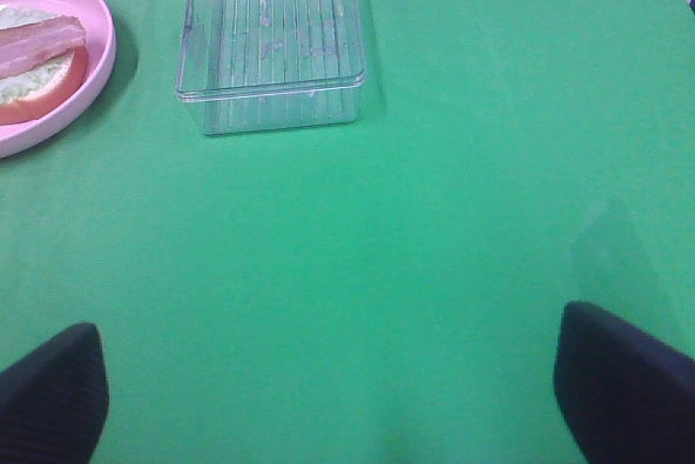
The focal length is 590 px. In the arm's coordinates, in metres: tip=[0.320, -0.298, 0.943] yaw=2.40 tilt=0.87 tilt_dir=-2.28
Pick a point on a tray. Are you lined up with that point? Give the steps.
Tray: at (271, 54)
Going straight down, the gripper lands at: (324, 461)
Offset right in the picture ≈ -0.040 m
Offset up in the picture ≈ 0.309 m
Picture right, in the arm's axes = (cos(yaw), sin(yaw)) = (cos(2.40), sin(2.40)) = (-0.737, 0.675)
Picture up, in the arm's axes = (-sin(yaw), cos(yaw)) = (-0.675, -0.737)
Move = offset right · picture right + offset up · picture up = -0.040 · (-0.737, 0.675) + 0.309 · (-0.675, -0.737) = (-0.179, -0.255) m
Goal = tip + move = (0.320, -0.298) + (-0.179, -0.255) = (0.141, -0.553) m
Distance to move = √((-0.179)² + (-0.255)²) = 0.312 m
Lined up (within 0.02 m)? 0.312 ≥ 0.02, so no
